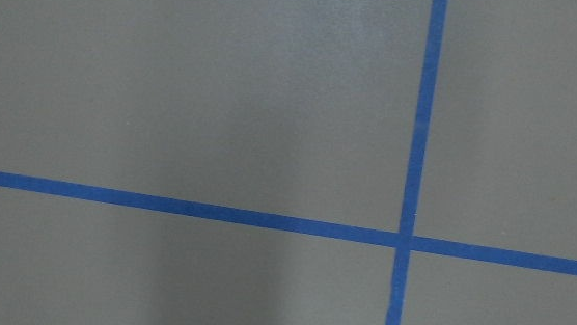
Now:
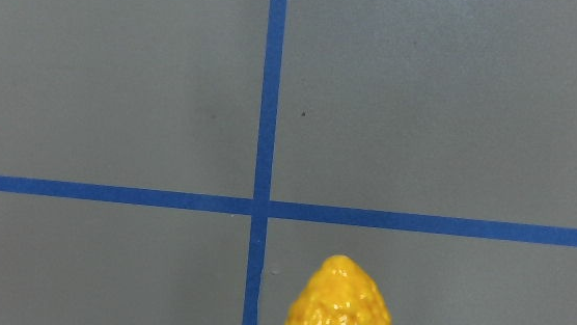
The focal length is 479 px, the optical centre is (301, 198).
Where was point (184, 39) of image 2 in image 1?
out of view
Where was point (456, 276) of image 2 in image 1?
out of view
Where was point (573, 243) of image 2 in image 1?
[80, 196]
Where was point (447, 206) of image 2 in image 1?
out of view
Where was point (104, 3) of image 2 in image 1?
out of view
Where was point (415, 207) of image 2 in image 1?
out of view
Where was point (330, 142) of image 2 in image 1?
out of view
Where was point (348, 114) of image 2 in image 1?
out of view
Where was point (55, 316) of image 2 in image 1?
out of view
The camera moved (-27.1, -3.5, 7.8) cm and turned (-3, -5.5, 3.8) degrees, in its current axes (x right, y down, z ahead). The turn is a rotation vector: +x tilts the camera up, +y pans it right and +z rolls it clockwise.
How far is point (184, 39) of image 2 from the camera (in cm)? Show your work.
In image 1: out of view, so can't triangulate
Depth by eye ≈ 28.6 cm
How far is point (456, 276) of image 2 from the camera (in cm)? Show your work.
In image 1: out of view, so can't triangulate
Depth by eye ≈ 27.5 cm
